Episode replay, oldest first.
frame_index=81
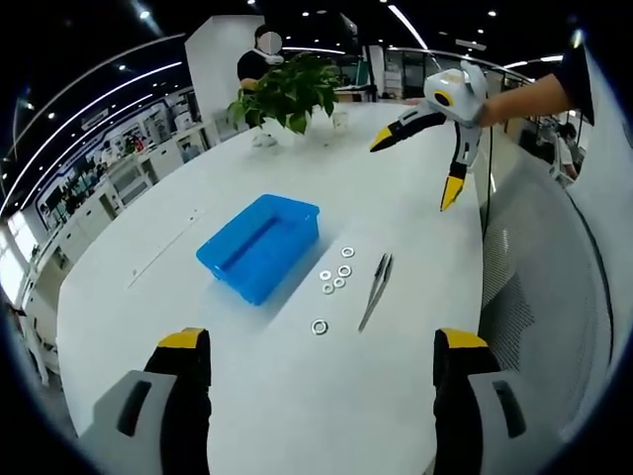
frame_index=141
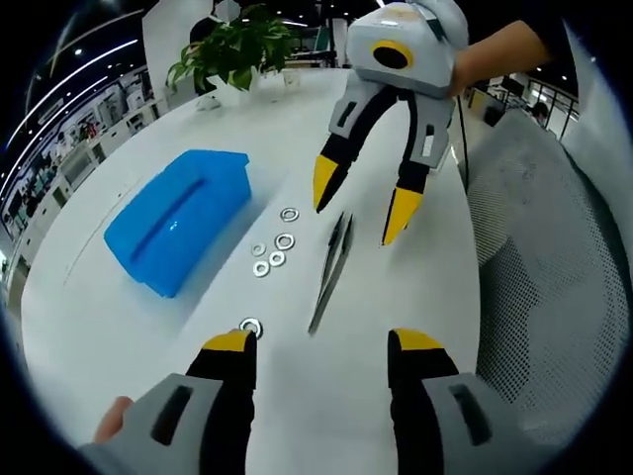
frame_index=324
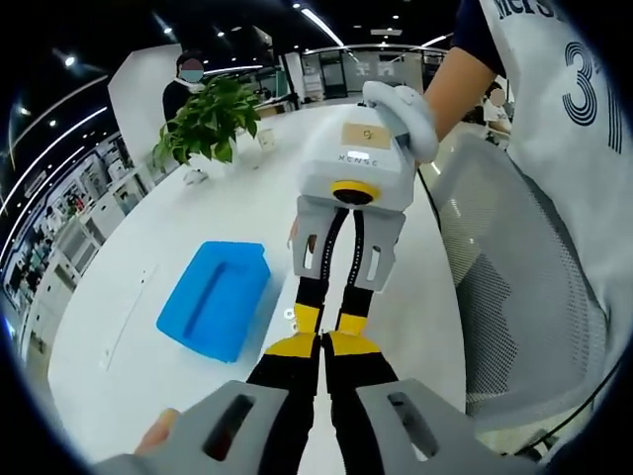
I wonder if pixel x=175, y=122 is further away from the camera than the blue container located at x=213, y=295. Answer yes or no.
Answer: Yes.
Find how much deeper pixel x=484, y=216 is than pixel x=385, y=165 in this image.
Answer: 6.1 inches.
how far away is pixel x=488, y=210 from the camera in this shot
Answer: 9.5 inches.
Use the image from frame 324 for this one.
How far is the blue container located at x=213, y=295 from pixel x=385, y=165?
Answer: 12.0 inches.
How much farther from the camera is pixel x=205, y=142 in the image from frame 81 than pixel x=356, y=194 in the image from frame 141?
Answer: 100.9 inches.
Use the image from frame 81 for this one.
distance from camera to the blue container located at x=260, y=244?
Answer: 13.3 inches.
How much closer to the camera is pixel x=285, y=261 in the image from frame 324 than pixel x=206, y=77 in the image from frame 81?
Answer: 79.6 inches.
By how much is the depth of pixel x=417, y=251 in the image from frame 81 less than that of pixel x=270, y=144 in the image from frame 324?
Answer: 17.8 inches.
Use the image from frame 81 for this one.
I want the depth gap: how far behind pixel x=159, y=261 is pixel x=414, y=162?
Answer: 6.4 inches.
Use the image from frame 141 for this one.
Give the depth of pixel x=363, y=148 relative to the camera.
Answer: 12.2 inches.
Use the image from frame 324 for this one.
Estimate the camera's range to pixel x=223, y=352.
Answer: 7.5 inches.
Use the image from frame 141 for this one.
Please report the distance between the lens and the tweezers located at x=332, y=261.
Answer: 7.1 inches.
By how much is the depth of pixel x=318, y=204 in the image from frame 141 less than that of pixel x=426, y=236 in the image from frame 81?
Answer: 5.2 inches.
